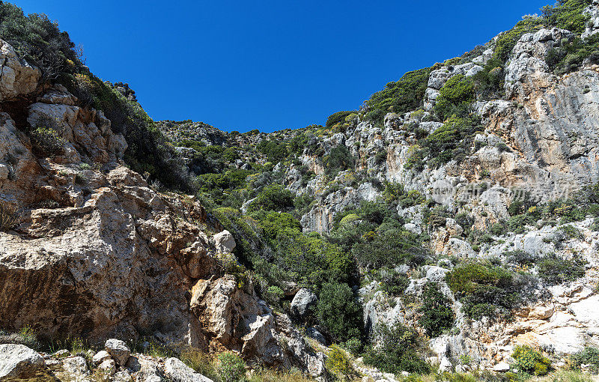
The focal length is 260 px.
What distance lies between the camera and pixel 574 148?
17.1 meters

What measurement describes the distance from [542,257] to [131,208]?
19.1 meters

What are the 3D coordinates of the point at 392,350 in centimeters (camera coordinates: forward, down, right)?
(1305, 794, 465)

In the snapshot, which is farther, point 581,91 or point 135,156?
point 581,91

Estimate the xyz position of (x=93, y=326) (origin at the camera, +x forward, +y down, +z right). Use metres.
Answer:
(6.32, 3.27, -4.99)

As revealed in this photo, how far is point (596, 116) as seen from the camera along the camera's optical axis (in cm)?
1711

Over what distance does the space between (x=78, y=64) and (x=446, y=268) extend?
2204cm

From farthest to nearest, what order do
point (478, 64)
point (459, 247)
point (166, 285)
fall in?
1. point (478, 64)
2. point (459, 247)
3. point (166, 285)

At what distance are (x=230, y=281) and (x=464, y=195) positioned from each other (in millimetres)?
18342

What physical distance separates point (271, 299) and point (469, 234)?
555 inches

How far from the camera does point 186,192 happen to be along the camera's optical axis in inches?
561

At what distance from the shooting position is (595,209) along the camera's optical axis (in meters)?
14.2

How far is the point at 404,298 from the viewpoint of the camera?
48.9 ft

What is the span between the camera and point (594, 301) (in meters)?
11.1

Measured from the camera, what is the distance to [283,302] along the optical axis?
14961 mm

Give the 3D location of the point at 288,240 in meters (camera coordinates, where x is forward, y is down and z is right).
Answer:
(21.69, 4.13, -0.90)

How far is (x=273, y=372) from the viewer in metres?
8.11

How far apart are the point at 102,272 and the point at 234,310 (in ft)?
12.8

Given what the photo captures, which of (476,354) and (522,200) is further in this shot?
(522,200)

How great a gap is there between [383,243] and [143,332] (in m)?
15.7

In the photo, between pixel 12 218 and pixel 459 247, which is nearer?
pixel 12 218

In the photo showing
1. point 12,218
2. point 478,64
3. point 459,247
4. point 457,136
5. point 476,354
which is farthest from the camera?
point 478,64

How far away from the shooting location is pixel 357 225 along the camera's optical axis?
2295cm
